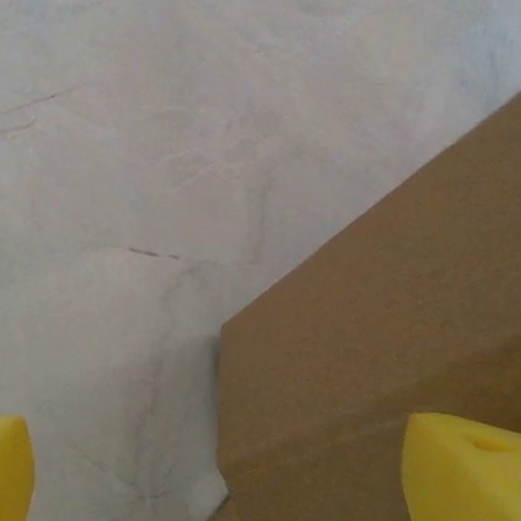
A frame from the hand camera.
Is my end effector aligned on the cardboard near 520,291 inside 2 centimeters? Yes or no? no
